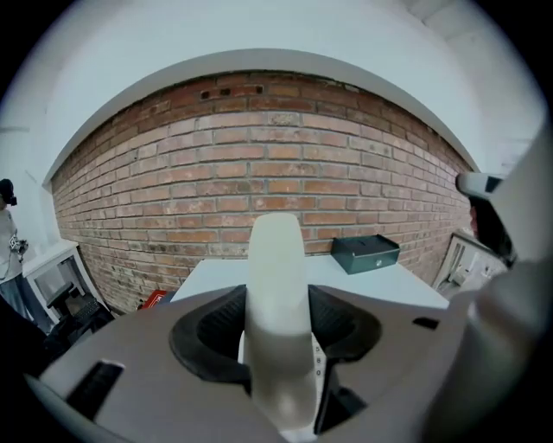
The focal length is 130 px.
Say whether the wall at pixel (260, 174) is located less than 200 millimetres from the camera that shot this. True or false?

False

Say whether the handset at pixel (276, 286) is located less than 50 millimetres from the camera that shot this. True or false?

False

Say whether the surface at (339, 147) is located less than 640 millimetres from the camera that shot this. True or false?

True

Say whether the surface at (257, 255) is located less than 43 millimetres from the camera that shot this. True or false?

False

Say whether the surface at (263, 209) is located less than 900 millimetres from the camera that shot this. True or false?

True

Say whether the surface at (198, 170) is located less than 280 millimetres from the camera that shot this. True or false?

False

